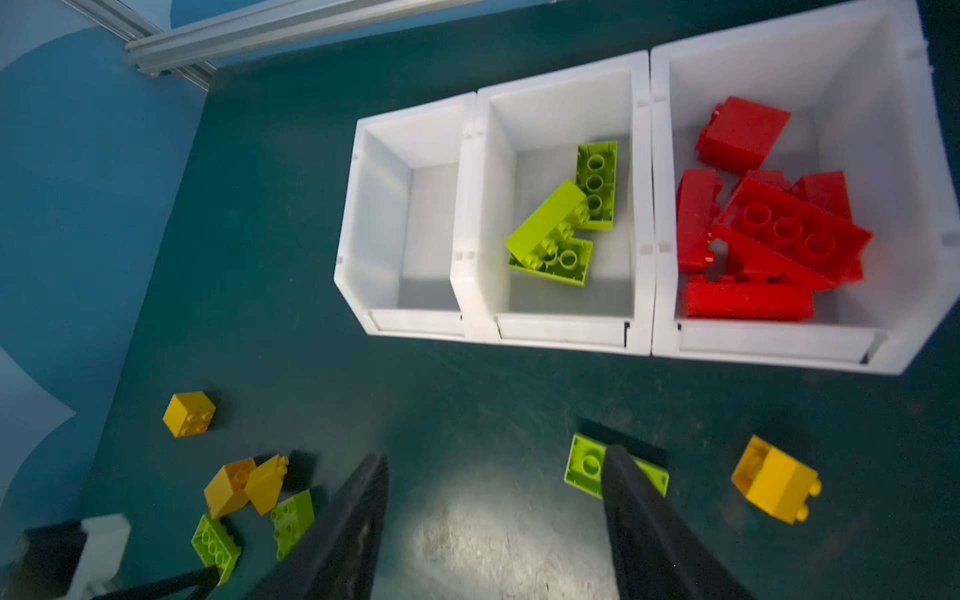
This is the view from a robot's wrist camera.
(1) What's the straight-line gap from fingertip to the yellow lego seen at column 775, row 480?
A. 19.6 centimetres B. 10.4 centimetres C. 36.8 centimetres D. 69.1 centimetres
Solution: A.
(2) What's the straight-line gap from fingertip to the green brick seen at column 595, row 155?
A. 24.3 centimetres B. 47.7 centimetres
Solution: A.
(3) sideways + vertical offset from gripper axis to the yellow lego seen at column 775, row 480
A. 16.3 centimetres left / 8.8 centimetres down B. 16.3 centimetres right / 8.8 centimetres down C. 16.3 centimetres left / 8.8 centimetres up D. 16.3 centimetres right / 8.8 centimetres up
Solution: B.
